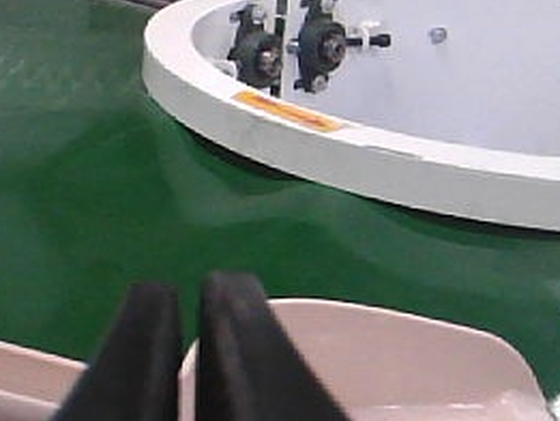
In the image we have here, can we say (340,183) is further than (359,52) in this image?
No

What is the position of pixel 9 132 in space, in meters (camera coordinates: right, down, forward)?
(-0.187, -0.053, 0.719)

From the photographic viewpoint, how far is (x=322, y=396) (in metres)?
0.10

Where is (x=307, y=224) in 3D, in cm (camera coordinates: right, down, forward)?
(1.6, 0.8, 62.5)

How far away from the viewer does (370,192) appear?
2.145 feet

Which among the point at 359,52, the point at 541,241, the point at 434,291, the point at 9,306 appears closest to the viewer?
the point at 9,306

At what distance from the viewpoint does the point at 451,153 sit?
64.6 centimetres

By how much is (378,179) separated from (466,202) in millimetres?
53

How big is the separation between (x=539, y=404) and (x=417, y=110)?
0.75 metres

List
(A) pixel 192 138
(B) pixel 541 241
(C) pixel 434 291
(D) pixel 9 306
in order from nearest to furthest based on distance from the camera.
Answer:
(D) pixel 9 306 < (C) pixel 434 291 < (B) pixel 541 241 < (A) pixel 192 138

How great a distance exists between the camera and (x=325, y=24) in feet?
3.60

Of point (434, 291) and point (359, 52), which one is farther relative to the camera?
point (359, 52)

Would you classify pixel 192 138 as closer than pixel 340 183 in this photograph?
No

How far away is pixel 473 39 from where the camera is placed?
1179 millimetres

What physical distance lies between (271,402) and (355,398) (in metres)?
0.35

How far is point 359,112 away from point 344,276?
0.62 meters

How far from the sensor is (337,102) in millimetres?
1155

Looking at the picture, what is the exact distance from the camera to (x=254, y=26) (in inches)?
39.65

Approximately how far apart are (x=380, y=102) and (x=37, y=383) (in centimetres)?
89.6

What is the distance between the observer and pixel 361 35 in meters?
1.14

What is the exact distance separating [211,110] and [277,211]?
110mm

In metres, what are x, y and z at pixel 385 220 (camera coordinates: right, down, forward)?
(0.062, 0.005, 0.640)

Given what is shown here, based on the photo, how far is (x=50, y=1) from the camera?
1102mm
